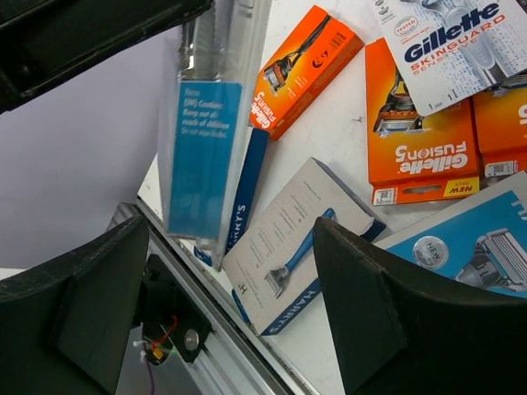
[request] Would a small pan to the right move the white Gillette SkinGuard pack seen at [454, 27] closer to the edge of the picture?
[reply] no
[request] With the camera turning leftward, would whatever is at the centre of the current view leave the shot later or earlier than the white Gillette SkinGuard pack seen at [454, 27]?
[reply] later
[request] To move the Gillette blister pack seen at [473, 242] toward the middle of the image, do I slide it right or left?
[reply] left
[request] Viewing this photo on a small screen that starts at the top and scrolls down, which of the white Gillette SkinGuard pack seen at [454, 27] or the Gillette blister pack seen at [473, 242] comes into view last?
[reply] the Gillette blister pack
